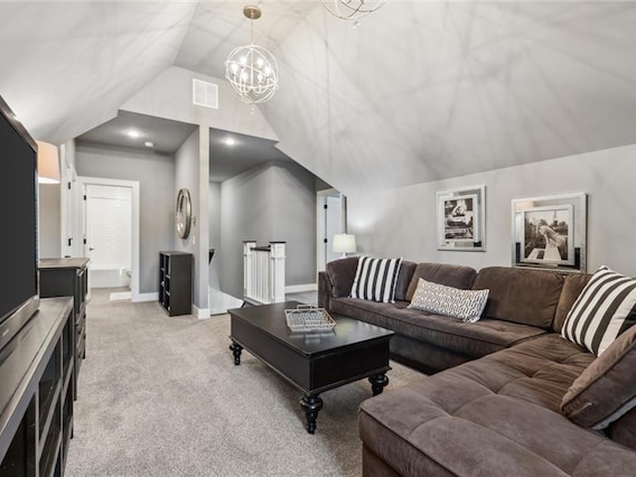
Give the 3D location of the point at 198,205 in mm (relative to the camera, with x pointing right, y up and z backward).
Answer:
(-1610, 446, -4474)

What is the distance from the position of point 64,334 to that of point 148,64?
9.92 feet

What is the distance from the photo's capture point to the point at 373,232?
17.2 feet

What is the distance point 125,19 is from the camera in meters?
2.39

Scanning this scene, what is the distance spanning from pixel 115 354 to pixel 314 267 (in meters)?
4.22

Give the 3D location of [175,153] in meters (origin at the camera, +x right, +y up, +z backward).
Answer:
(-2.52, 1.49, -5.84)

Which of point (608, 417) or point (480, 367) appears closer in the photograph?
point (608, 417)

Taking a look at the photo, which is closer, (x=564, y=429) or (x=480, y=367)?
(x=564, y=429)

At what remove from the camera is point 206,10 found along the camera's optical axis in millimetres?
3205

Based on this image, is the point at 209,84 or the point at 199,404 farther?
the point at 209,84

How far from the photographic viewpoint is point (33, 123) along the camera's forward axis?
2674 mm

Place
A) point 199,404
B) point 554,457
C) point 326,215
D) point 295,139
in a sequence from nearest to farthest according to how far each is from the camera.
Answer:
point 554,457 < point 199,404 < point 295,139 < point 326,215

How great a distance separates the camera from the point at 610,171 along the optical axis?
9.53 feet

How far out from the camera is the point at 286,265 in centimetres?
649

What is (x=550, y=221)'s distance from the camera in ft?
10.8

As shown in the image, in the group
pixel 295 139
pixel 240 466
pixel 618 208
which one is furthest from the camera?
pixel 295 139

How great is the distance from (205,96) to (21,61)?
2896mm

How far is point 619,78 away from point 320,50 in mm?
2601

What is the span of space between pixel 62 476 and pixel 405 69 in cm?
368

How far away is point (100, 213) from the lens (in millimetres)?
7278

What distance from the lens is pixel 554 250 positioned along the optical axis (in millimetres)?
3275

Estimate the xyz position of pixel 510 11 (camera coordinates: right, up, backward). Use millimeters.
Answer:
(1350, 1594, -2324)

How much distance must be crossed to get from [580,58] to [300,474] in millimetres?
3221
